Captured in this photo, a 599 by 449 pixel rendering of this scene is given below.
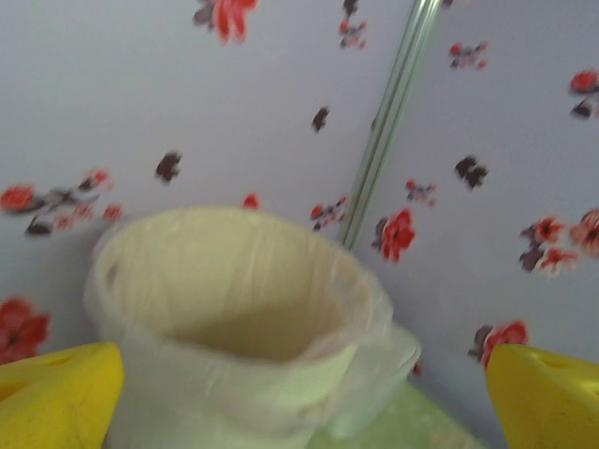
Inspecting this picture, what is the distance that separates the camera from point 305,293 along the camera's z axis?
1.553 feet

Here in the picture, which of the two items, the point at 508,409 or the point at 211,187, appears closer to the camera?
the point at 508,409

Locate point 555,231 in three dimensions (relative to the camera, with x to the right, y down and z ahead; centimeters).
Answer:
(39.3, 1.1, 55.9)

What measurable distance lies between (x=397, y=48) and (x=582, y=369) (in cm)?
69.2

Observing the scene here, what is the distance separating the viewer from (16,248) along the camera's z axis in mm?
395

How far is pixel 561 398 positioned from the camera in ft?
0.23

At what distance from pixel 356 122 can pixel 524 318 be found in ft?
1.46

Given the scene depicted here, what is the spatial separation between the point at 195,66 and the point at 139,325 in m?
0.32

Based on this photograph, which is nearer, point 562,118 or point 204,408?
point 204,408

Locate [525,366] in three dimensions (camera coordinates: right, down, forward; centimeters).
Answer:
(4.9, 3.1, 8.0)

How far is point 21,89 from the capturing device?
34.0 cm

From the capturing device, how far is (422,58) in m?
0.66

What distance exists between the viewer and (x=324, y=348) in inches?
11.35

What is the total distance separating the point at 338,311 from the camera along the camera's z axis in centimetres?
40.2

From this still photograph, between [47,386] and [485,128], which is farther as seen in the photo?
[485,128]

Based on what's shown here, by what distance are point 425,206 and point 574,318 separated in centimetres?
29.1

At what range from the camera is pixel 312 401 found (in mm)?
286

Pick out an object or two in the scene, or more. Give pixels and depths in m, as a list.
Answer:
- bin (235, 310): 0.525 m
